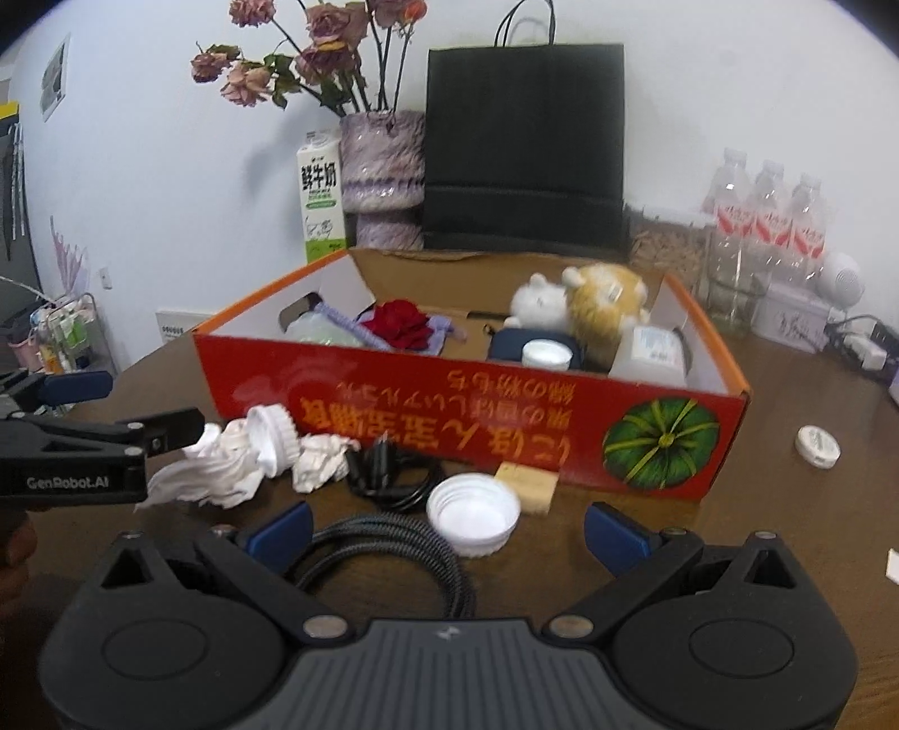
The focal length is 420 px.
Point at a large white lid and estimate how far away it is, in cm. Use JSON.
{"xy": [473, 514], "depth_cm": 18.7}
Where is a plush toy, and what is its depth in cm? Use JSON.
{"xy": [584, 305], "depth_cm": 26.6}
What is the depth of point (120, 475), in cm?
11.4
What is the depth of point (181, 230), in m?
0.861
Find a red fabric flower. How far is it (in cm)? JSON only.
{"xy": [401, 323], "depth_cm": 33.8}
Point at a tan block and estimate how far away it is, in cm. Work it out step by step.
Position in the image: (531, 486)
Edges: (501, 483), (552, 496)
Span in the image = √((552 − 501)² + (496 − 483)²) = 53 px
Actual span ≈ 2.7 cm
Distance = focal length × actual span ÷ span in the image = 420 × 2.7 ÷ 53 = 21.4 cm
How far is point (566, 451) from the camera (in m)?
0.207
